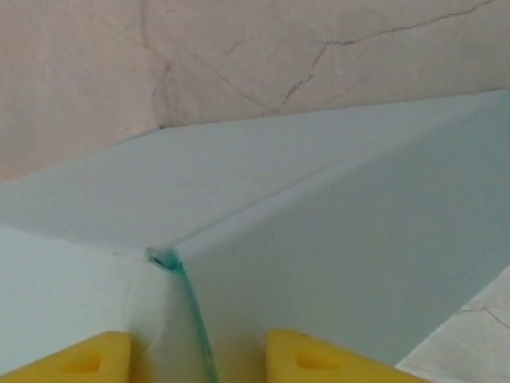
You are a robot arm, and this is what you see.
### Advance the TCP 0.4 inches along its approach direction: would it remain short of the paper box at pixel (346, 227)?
yes

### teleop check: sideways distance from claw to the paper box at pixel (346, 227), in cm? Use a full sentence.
To be in line with the paper box at pixel (346, 227), the fingertips should slide 2.7 centimeters to the right.

